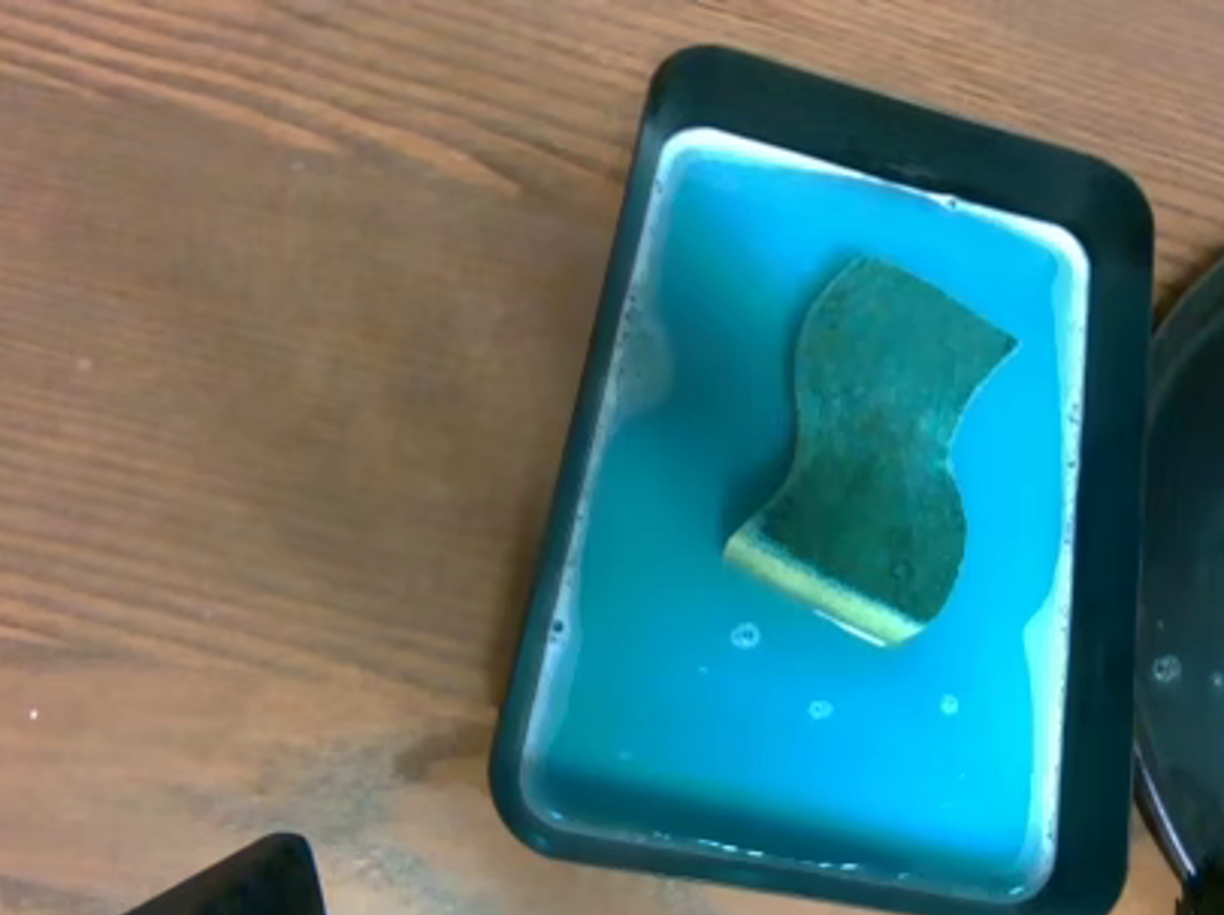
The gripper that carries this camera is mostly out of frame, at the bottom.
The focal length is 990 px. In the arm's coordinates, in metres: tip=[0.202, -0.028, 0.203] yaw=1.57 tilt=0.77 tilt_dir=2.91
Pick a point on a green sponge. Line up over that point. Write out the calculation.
Green sponge: at (856, 532)
Going straight down, the gripper lands at: (595, 857)
Error right in the image: about 0.074 m
Error up in the image: about 0.097 m
Image right, in the arm's axes = (cos(yaw), sin(yaw)) = (cos(1.57), sin(1.57)) = (0.001, 1.000)
Image up, in the arm's axes = (-sin(yaw), cos(yaw)) = (-1.000, 0.001)
Move = error right * image right + error up * image up = 0.074 * (0.001, 1.000) + 0.097 * (-1.000, 0.001) = (-0.097, 0.074) m
Goal = tip + move = (0.202, -0.028) + (-0.097, 0.074) = (0.105, 0.046) m
Distance to move = sqrt((-0.097)^2 + 0.074^2) = 0.122 m
Already lined up (within 0.02 m)? 0.122 >= 0.02, so no
